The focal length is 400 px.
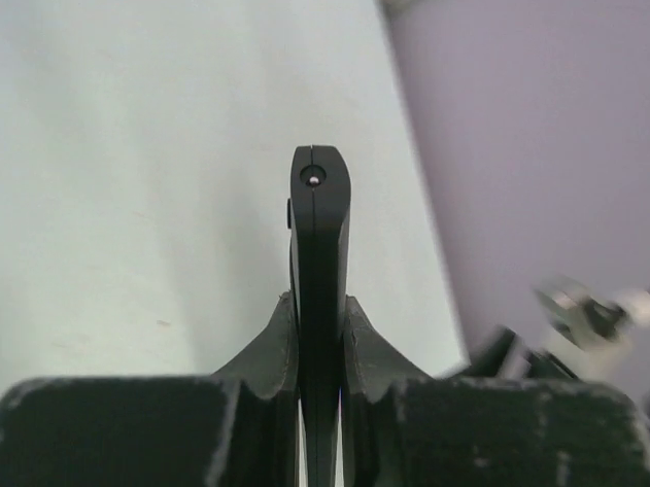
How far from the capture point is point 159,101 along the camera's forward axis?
350 millimetres

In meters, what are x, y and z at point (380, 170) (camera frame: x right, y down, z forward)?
(0.087, -0.115, 0.632)

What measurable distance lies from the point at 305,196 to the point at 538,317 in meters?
0.750

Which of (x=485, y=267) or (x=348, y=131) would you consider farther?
(x=485, y=267)

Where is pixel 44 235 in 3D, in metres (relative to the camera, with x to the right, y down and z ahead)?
(-0.186, -0.005, 0.266)

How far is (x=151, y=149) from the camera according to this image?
33.7cm

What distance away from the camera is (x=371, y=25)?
69.5 cm

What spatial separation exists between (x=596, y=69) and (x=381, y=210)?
0.391 metres

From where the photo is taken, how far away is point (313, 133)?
0.517 metres

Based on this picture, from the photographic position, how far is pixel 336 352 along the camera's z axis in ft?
0.343

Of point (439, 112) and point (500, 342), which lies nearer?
point (500, 342)

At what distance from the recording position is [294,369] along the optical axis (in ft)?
0.292

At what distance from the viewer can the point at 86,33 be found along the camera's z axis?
311 mm

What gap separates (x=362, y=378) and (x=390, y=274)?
527 mm

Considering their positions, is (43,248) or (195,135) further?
(195,135)

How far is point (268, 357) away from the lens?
0.094 meters

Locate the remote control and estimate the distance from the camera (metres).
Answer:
(320, 227), 0.088 metres

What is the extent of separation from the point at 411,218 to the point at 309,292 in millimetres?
611
